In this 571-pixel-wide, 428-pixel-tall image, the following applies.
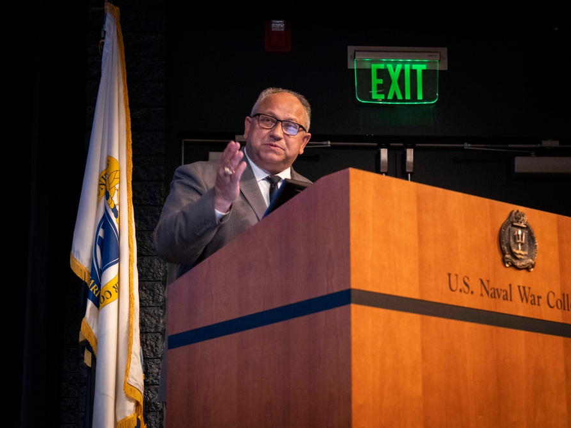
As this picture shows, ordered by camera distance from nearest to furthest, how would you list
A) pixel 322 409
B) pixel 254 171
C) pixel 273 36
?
pixel 322 409, pixel 254 171, pixel 273 36

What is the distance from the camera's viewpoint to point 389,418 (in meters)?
1.33

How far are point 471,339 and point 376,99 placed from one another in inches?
117

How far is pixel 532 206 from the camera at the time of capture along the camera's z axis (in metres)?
4.35

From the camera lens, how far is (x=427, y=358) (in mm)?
1405

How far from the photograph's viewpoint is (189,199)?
238 centimetres

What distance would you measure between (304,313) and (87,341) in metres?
2.15

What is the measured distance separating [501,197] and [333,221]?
10.4 ft

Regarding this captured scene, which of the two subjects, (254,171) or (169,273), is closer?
(254,171)

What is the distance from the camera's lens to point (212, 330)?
6.00 ft

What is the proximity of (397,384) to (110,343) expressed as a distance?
7.13 feet

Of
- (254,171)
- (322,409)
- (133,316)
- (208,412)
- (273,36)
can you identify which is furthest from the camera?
(273,36)

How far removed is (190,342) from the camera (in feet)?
6.40

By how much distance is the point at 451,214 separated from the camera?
4.95 feet

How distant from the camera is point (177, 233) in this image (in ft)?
6.71

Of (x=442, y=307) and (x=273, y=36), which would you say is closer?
(x=442, y=307)

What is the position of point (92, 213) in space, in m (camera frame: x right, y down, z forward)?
(-0.86, 0.00, 3.50)

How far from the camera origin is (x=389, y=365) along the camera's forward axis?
136cm

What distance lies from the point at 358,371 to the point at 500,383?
1.12 ft

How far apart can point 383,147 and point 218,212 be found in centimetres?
256

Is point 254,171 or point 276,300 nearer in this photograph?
point 276,300

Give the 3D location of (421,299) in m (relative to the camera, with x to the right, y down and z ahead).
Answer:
(0.25, 0.16, 1.42)

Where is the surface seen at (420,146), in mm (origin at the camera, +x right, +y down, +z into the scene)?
(751, -376, 4364)
